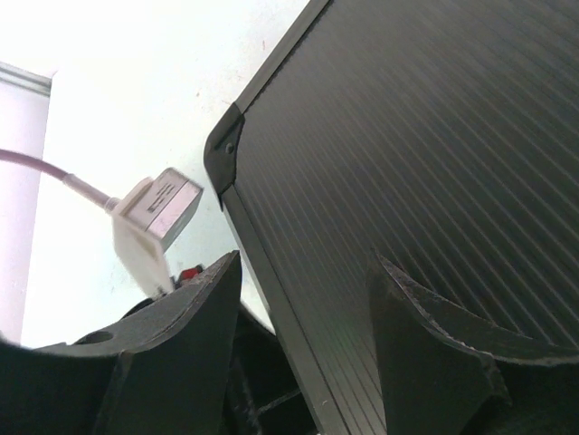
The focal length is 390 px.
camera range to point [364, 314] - 17cm
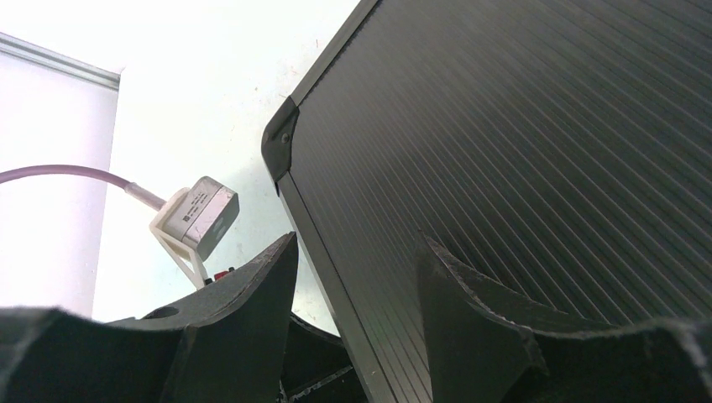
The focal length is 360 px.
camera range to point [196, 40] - 53cm
